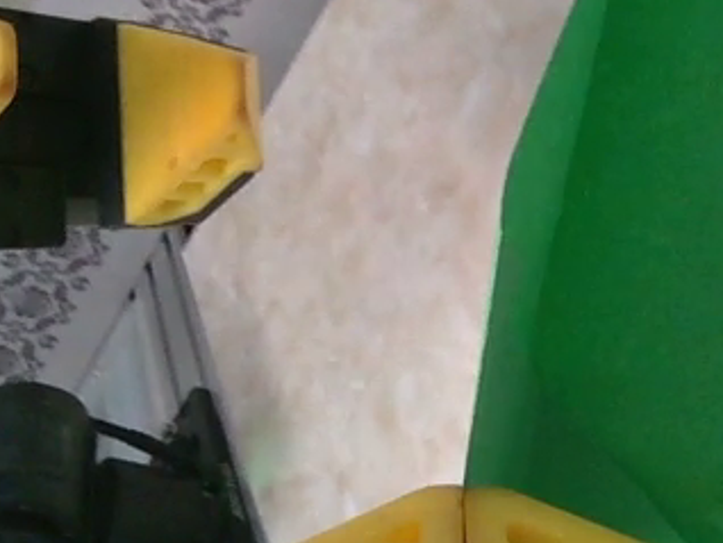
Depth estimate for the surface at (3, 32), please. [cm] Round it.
18cm
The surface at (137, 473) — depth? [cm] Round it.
47cm
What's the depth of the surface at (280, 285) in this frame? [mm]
552mm
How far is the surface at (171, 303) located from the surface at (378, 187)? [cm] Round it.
26cm
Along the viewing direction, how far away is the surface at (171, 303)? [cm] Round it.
70cm
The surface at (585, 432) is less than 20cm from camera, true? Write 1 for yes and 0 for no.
1
